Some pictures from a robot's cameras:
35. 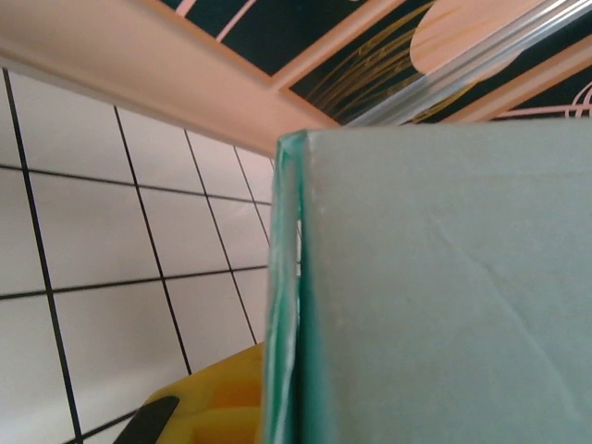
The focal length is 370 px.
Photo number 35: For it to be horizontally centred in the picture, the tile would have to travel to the right.
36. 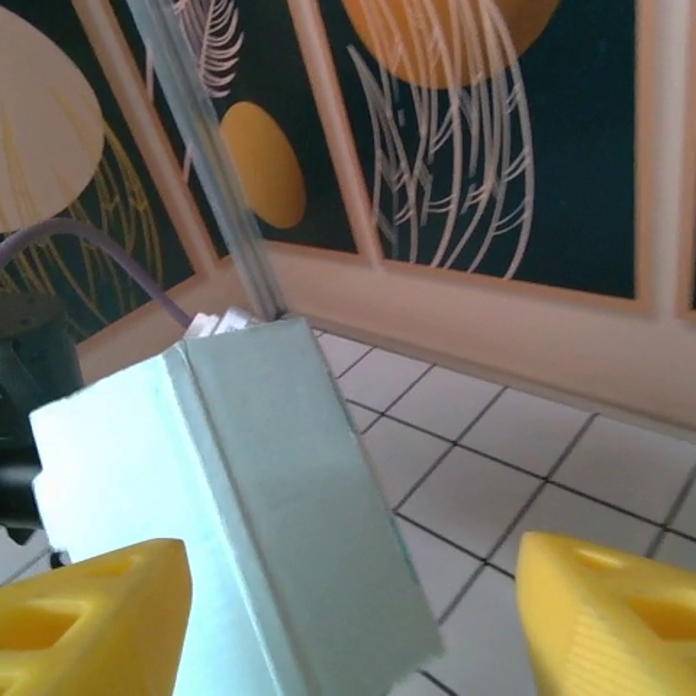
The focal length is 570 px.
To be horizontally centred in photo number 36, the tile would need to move left.
